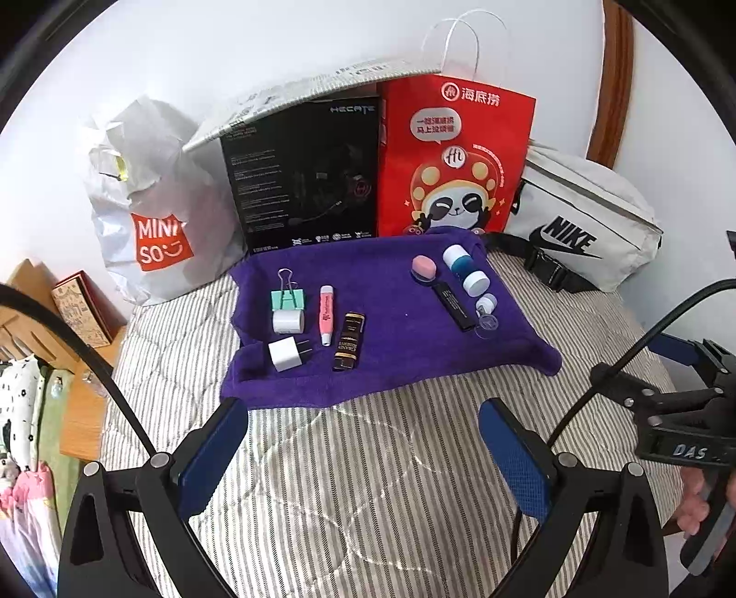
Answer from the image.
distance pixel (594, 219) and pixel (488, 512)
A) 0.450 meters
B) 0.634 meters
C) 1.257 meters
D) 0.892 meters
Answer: A
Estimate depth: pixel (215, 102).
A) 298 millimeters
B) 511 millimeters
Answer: A
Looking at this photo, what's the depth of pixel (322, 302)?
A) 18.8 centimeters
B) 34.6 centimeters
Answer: B
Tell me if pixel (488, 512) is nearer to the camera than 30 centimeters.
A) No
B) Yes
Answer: B
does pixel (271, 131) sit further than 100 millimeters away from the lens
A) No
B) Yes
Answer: B
